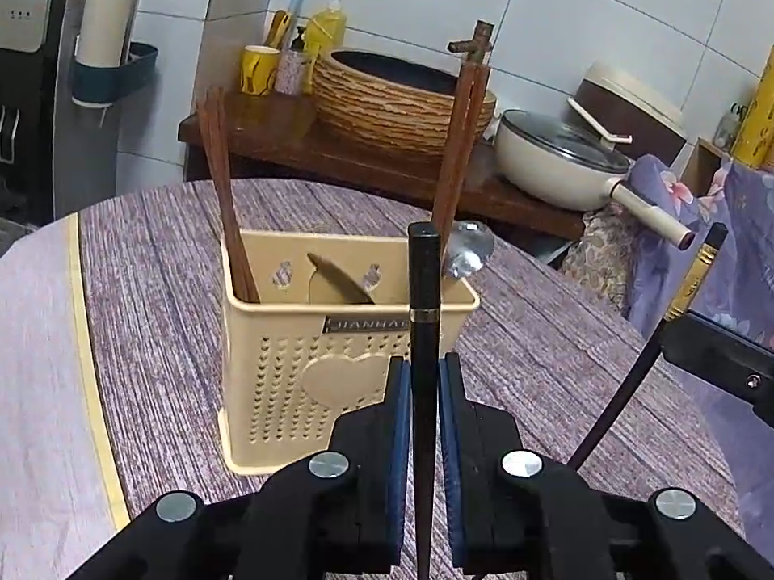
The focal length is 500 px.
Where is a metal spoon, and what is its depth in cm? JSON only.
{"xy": [471, 248], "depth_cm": 30.9}
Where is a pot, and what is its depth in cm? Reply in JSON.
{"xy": [560, 160], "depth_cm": 85.3}
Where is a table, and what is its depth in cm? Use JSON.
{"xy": [162, 281], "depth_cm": 42.5}
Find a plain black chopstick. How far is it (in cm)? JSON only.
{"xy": [422, 281], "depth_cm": 10.2}
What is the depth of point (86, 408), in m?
0.281
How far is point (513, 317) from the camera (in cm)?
56.3
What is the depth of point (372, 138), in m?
0.887
